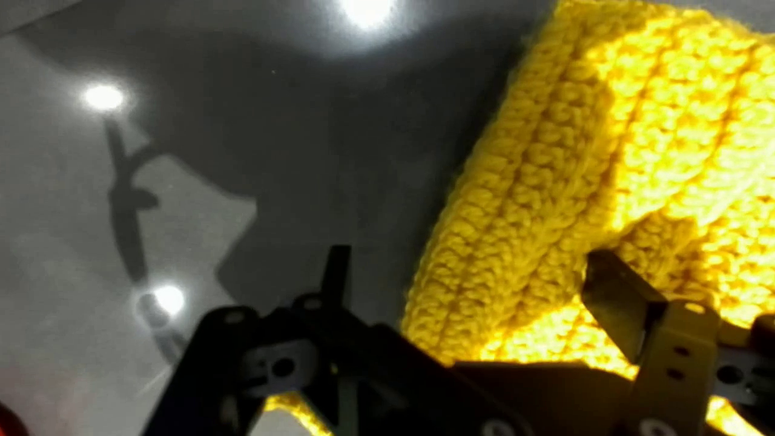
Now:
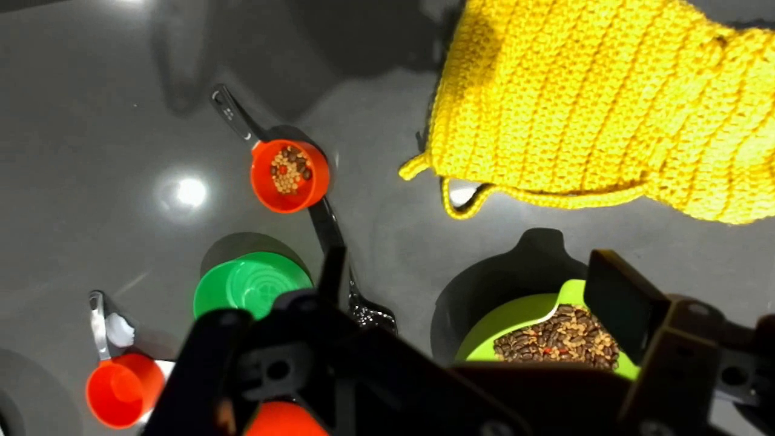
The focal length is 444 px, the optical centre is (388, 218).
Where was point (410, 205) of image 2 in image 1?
out of view
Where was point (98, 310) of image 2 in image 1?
out of view
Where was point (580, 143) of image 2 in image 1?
hidden
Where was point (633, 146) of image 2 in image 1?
hidden
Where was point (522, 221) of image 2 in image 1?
out of view
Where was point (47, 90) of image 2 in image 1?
out of view
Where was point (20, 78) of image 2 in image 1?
out of view
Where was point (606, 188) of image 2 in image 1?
out of view
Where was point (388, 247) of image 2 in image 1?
out of view
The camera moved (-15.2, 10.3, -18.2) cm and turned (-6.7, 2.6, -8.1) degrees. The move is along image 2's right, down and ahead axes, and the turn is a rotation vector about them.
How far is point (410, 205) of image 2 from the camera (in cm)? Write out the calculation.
In image 1: out of view, so can't triangulate
Depth by eye ≈ 41.6 cm
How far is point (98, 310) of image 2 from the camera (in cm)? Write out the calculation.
In image 1: out of view, so can't triangulate
Depth by eye ≈ 48.9 cm
